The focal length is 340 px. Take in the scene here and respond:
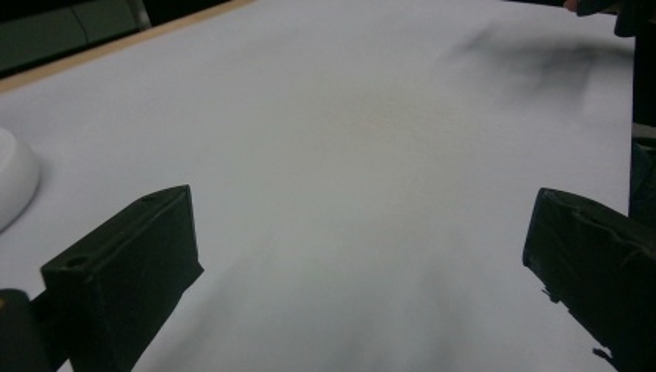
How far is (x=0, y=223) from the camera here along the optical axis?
191mm

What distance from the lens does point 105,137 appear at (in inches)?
10.47

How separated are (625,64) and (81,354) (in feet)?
1.52

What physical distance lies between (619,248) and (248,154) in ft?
0.71

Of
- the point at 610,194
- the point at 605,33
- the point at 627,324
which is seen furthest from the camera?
the point at 605,33

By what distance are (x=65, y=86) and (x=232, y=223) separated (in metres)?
0.28

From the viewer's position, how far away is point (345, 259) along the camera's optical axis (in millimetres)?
178

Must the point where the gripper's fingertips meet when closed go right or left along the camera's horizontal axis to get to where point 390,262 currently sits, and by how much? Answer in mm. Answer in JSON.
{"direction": "right", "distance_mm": 23}

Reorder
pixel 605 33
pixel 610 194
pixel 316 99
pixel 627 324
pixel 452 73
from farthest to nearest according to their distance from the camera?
pixel 605 33, pixel 452 73, pixel 316 99, pixel 610 194, pixel 627 324

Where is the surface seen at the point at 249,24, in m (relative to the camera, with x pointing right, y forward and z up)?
(-0.106, 0.451, 0.219)

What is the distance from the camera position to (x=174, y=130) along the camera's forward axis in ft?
0.89

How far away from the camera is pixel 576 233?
0.07m

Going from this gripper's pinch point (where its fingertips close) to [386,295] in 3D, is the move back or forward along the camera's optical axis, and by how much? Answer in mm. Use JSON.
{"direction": "forward", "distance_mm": 51}

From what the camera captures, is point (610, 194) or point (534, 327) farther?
point (610, 194)

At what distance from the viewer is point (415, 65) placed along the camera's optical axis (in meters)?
0.35

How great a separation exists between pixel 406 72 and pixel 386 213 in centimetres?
19.4

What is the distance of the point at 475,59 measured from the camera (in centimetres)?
35.4

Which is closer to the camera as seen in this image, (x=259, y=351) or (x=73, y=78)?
(x=259, y=351)

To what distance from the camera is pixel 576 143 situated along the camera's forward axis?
245 millimetres

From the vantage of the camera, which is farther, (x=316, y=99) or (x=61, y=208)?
(x=316, y=99)

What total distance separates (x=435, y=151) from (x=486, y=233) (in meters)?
0.08

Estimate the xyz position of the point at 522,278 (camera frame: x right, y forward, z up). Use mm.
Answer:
(97, 168, -46)

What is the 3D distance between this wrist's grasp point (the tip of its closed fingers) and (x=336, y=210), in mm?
93

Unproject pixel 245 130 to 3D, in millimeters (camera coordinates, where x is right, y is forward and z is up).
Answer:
(-66, 267, 44)

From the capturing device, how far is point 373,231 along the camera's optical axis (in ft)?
0.63

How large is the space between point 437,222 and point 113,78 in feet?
1.14

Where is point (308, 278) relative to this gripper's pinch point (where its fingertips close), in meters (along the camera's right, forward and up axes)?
(-0.020, 0.059, -0.045)
